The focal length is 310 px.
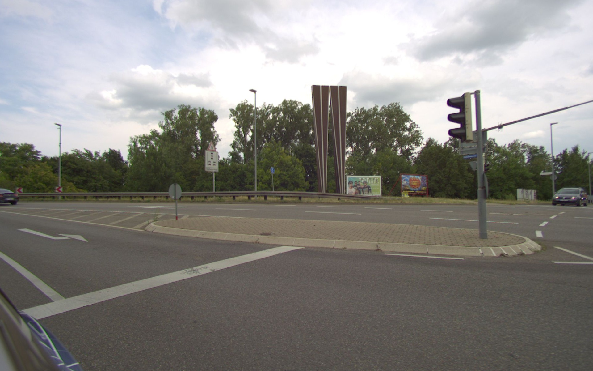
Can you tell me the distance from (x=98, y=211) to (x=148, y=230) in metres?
10.8

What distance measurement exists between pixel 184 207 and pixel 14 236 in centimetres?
1086

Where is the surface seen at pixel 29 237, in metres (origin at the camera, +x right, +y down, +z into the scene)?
(-7.53, 1.49, 8.85)

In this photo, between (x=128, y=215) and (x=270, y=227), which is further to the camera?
(x=128, y=215)

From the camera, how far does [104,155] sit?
245 ft

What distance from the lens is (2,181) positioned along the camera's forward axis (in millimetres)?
37863

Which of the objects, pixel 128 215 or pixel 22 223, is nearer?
pixel 22 223

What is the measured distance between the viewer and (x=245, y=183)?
228 ft

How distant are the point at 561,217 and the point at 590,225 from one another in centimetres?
243

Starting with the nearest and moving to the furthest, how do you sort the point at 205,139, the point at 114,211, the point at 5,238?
the point at 5,238, the point at 114,211, the point at 205,139

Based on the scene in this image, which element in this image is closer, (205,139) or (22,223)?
(22,223)

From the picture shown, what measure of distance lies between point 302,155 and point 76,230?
2706 inches

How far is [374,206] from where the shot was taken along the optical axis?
728 inches

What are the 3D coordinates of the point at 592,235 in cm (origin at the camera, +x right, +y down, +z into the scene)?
(798, 131, 819)

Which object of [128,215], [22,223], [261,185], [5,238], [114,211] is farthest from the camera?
[261,185]

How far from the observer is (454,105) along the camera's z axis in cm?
776

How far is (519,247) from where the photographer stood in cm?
627

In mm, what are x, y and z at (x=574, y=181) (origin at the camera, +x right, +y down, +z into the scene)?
(60693, -582, 66084)

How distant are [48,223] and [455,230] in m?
14.7

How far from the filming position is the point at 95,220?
511 inches

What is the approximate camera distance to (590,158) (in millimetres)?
73982

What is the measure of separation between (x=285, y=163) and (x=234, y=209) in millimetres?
46221

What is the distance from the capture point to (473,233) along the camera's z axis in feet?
25.5
